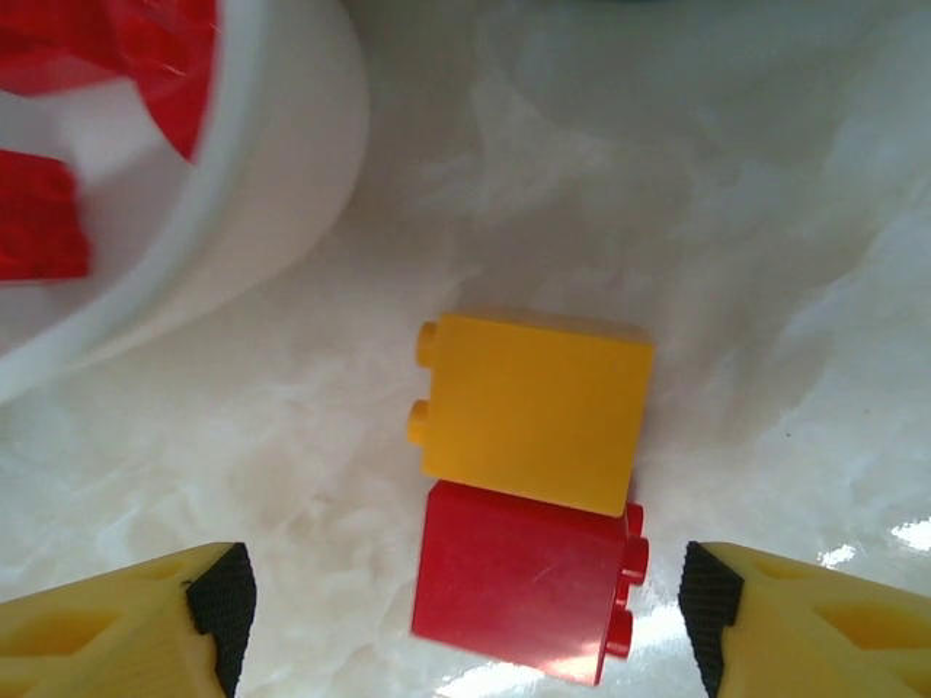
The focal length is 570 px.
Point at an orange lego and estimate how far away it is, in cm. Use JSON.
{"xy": [531, 415], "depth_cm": 10.3}
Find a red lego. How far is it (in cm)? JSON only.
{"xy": [525, 580], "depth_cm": 10.8}
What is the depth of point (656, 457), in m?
0.13
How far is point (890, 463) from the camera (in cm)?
11.9
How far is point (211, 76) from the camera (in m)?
0.12
